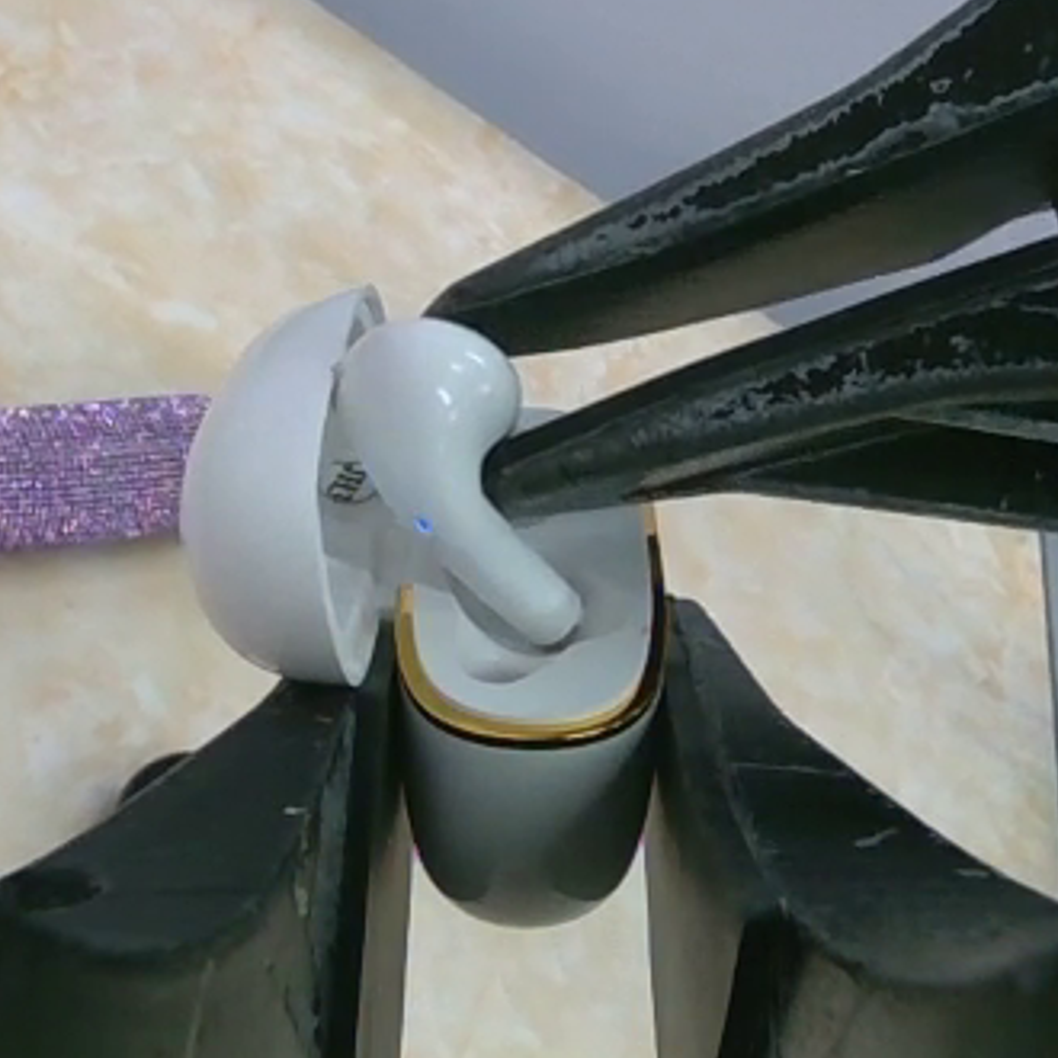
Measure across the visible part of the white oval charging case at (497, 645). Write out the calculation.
Real size ≈ 5.2 cm
Edge pixels: (246, 353), (643, 815)
Size in the image = √((643 − 246)² + (815 − 353)²) = 609 px
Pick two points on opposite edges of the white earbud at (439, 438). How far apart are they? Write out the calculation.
Real size ≈ 2.4 cm
Edge pixels: (407, 322), (485, 604)
Size in the image = √((485 − 407)² + (604 − 322)²) = 293 px
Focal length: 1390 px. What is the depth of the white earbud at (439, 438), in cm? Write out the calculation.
Distance = focal length × real size ÷ size in the image = 1390 × 2.4 ÷ 293 = 11.4 cm
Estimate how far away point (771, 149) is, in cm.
11.1
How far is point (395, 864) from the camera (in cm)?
11.9
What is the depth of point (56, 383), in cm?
45.2
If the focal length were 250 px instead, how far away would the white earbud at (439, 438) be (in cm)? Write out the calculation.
Distance = focal length × real size ÷ size in the image = 250 × 2.4 ÷ 293 = 2.0 cm
